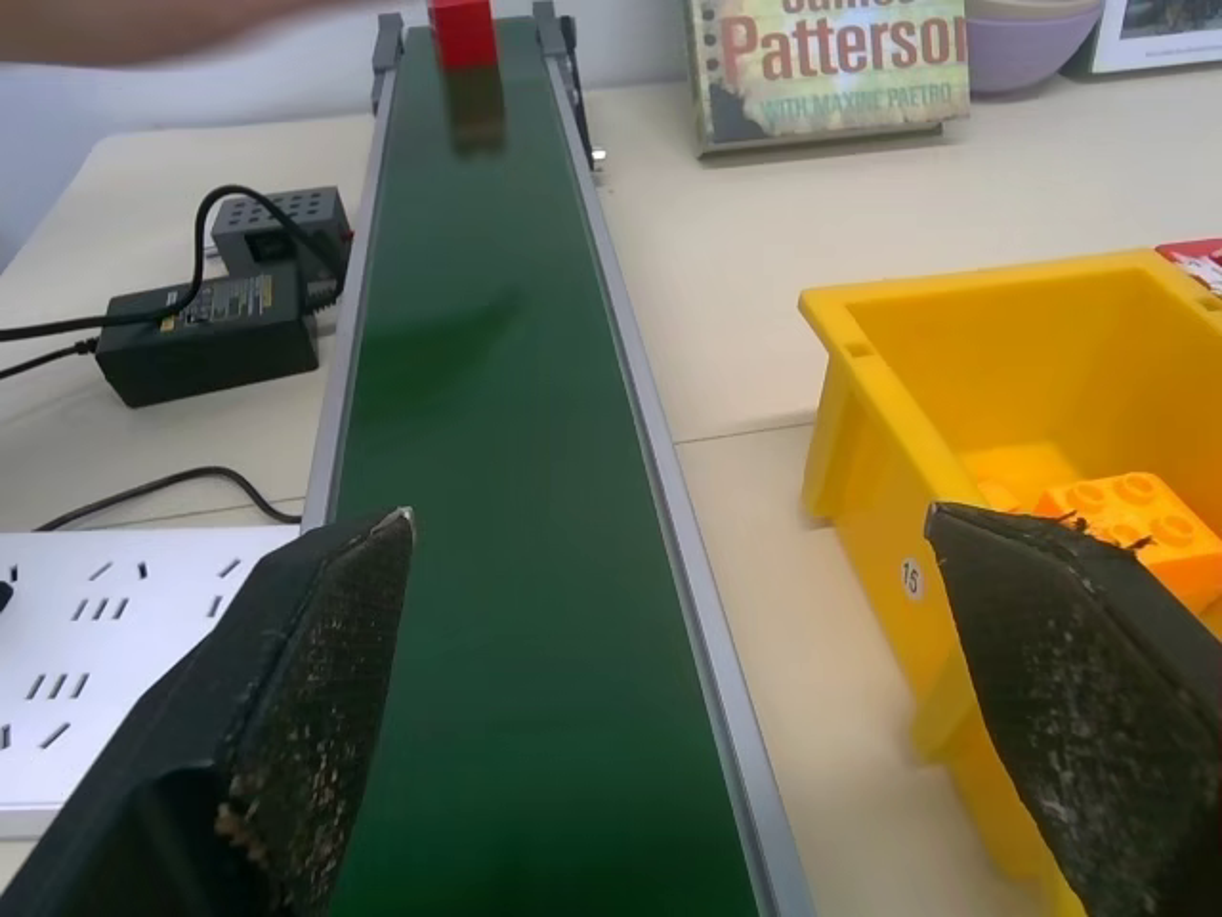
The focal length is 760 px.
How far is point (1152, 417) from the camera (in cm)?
23.8
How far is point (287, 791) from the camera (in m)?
0.063
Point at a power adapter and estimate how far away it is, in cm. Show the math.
Position in the image: (243, 333)
Endpoints: (98, 359), (309, 313)
Size in pixels = sqrt((309 - 98)^2 + (359 - 313)^2) = 216 px
True size ≈ 9.0 cm
Distance from the camera = focal length * true size / size in pixels = 760 * 9.0 / 216 = 31.7 cm
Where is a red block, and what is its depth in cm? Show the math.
Position in the image: (464, 33)
Endpoints: (435, 36), (492, 29)
Size in pixels = sqrt((492 - 435)^2 + (36 - 29)^2) = 57 px
True size ≈ 3.2 cm
Distance from the camera = focal length * true size / size in pixels = 760 * 3.2 / 57 = 42.7 cm
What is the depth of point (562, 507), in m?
0.189
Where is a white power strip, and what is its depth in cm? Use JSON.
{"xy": [111, 606], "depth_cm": 22.8}
